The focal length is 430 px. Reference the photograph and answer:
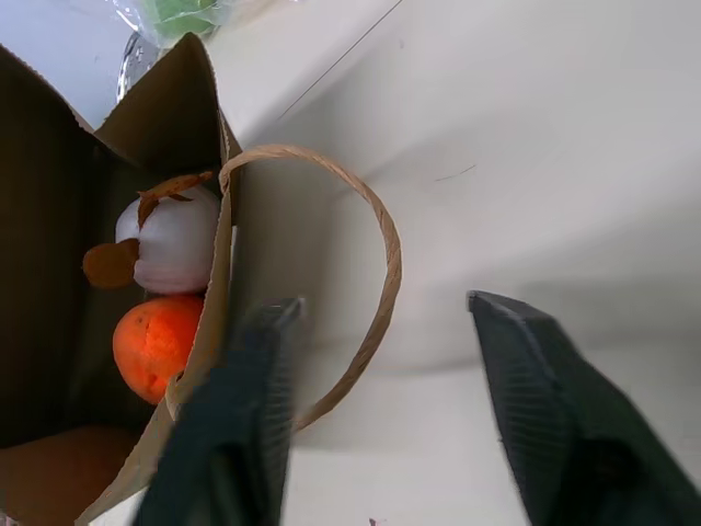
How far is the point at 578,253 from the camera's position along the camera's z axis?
11.6 cm

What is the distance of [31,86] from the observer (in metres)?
0.258

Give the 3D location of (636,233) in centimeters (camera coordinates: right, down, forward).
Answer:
(7.3, -0.8, 10.7)

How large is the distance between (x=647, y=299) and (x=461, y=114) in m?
0.091

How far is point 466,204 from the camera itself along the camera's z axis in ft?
0.487

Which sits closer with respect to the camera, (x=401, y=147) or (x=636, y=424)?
(x=636, y=424)

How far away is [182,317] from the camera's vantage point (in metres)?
0.217

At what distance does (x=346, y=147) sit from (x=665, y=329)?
0.513ft

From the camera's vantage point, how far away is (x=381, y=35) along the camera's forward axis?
0.211m

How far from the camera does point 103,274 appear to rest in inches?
8.59

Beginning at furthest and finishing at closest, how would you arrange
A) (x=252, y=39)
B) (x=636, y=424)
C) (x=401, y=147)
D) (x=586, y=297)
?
(x=252, y=39)
(x=401, y=147)
(x=586, y=297)
(x=636, y=424)

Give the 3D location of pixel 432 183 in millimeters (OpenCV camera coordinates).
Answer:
(32, -30, 162)

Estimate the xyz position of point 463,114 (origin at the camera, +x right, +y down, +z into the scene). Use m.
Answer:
(0.043, -0.055, 0.158)

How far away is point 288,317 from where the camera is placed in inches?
3.42

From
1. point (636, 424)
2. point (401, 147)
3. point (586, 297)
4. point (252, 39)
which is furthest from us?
point (252, 39)

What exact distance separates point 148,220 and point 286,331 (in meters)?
0.177

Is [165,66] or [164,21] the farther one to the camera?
[164,21]

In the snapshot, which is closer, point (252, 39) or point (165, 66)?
point (165, 66)

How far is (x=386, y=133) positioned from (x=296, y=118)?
90mm

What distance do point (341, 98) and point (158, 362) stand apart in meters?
0.163

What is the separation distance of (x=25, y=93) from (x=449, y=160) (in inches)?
10.27

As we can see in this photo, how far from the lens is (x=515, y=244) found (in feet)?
0.429

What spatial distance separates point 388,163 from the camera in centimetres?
18.5
